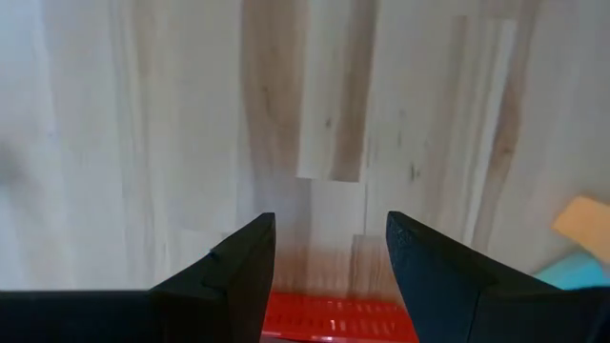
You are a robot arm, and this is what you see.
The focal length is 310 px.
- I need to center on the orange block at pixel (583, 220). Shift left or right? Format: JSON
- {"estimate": "right"}
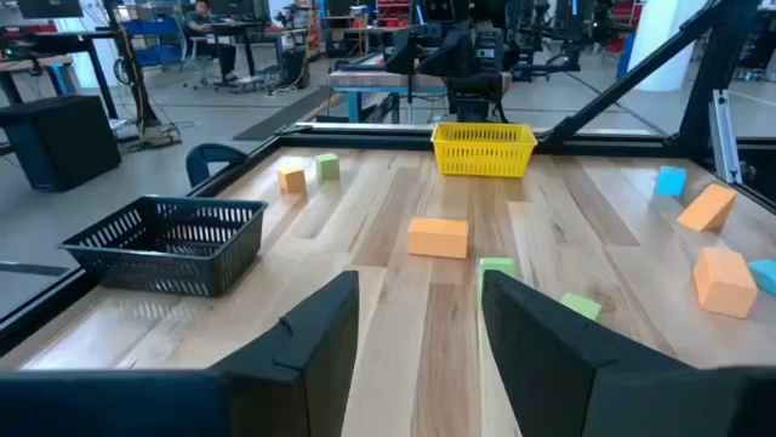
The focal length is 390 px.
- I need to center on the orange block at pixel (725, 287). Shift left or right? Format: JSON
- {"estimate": "right"}
